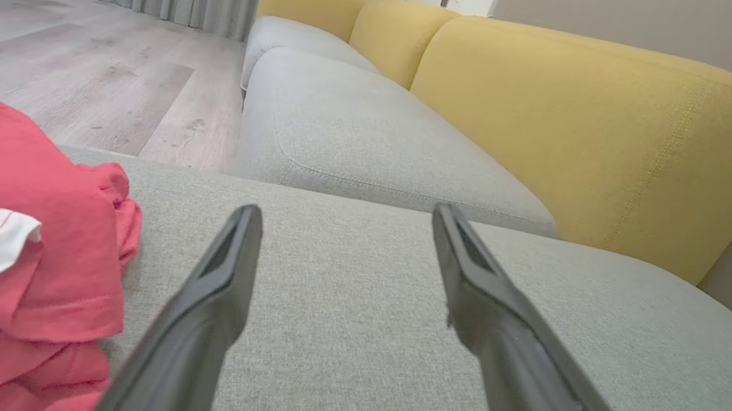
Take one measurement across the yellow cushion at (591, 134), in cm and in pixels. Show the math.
Physical size ≈ 40.4 cm
Endpoints: (559, 229), (623, 46)
Size in the image = √((623 − 559)² + (229 − 46)²) = 194 px
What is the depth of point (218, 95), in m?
1.96
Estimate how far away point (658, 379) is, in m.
0.33
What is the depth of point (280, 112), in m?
0.83
